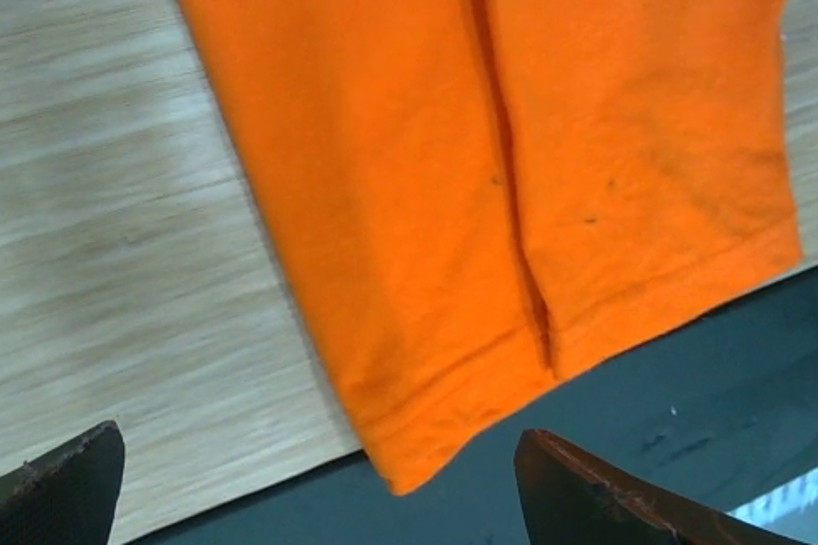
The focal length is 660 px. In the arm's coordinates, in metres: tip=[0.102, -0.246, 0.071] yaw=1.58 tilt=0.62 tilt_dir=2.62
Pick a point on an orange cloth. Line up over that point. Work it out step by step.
Orange cloth: at (515, 160)
Where the gripper would land: (256, 358)
Error right in the picture ≈ 0.080 m
Error up in the picture ≈ 0.058 m
Picture right, in the arm's axes = (cos(yaw), sin(yaw)) = (cos(1.58), sin(1.58)) = (-0.009, 1.000)
Picture up, in the arm's axes = (-sin(yaw), cos(yaw)) = (-1.000, -0.009)
Move = error right × picture right + error up × picture up = 0.080 × (-0.009, 1.000) + 0.058 × (-1.000, -0.009) = (-0.059, 0.079) m
Goal = tip + move = (0.102, -0.246) + (-0.059, 0.079) = (0.043, -0.167) m
Length of the move = √((-0.059)² + 0.079²) = 0.099 m
Lined up to begin with (within 0.02 m)? 0.099 ≥ 0.02, so no
